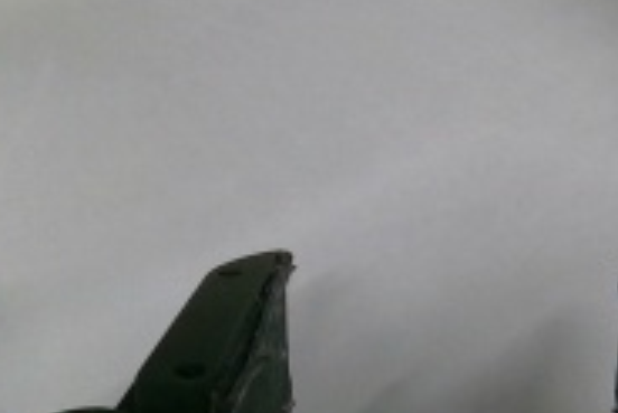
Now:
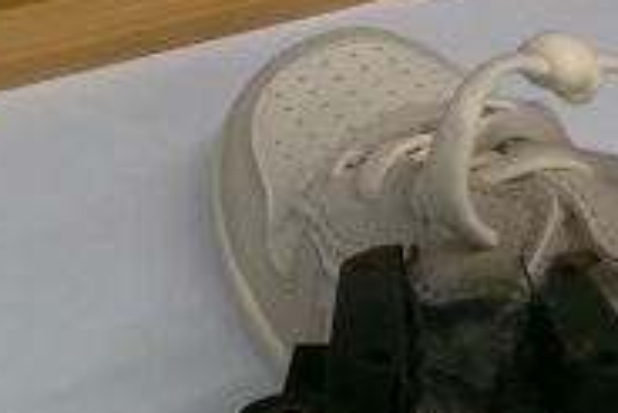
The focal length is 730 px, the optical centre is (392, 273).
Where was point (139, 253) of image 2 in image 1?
[257, 77]
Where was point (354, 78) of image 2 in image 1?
out of view
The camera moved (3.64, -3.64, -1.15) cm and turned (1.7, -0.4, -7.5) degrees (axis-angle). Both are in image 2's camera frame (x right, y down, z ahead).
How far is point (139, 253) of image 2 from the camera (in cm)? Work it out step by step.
Match in image 1: (257, 77)
Lens distortion: small
Without the rotation = (257, 77) rotated by (-1.7, 0.4, 7.5) degrees = (288, 85)
Disparity in y = 85 - 253 = -168 px
Pixels from centre = 85 - 273 = -188 px
Depth = (focal length * move down - pixels from centre * move ahead) / disparity = (730 * (-3.64) - (-188) * (-1.15)) / (-168) = (-2657.2 - 216.2) / (-168) = -2873.4 / (-168) = 17.1 cm
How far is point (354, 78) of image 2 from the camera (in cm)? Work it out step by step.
Match in image 1: out of view, so can't triangulate
Depth ~ 15.7 cm
